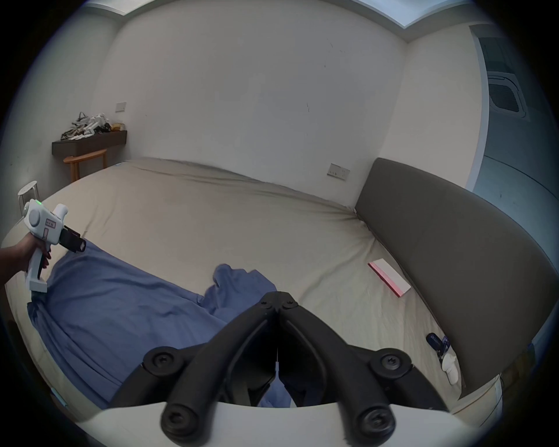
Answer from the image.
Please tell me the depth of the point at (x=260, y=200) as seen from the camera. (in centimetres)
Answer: 90.3 cm, roughly.
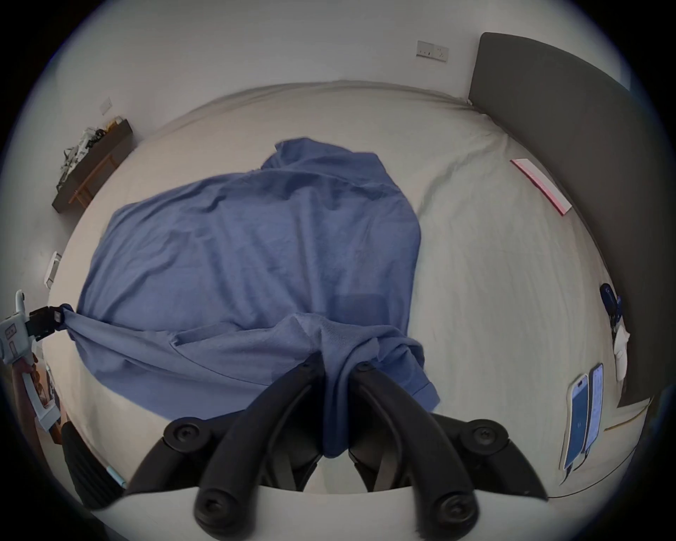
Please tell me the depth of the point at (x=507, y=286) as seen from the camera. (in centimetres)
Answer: 19.2 cm, roughly.
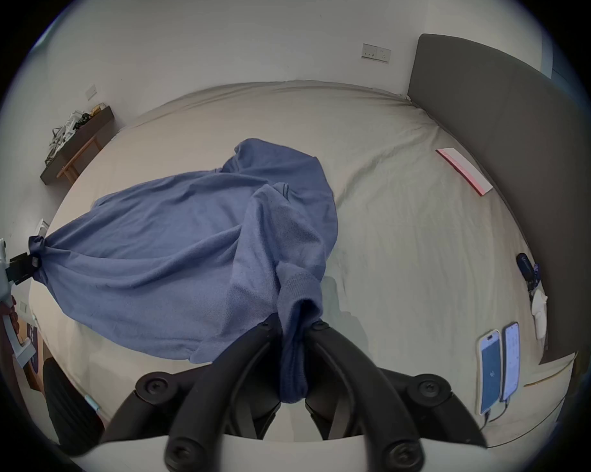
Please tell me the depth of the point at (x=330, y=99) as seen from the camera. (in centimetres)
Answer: 62.3 cm, roughly.
